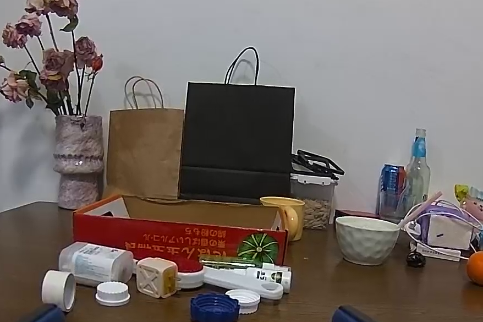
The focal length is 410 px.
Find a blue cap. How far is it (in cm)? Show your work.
Location: (209, 310)
Edge pixels: (190, 310), (239, 310)
Apparent span = 239 - 190 = 49 px
Physical span ≈ 5.2 cm
Depth = focal length × physical span / apparent span = 410 × 5.2 / 49 = 43.5 cm
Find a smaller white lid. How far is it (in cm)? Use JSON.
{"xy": [248, 300], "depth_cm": 46.5}
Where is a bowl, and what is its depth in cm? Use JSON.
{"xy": [368, 240], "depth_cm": 65.0}
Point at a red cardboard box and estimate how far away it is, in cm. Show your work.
Location: (172, 230)
Edge pixels: (73, 222), (286, 238)
Apparent span = √((286 - 73)² + (238 - 222)²) = 214 px
Physical span ≈ 32.6 cm
Depth = focal length × physical span / apparent span = 410 × 32.6 / 214 = 62.5 cm
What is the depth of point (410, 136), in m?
0.969
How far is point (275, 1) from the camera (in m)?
0.965
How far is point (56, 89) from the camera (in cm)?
91.6
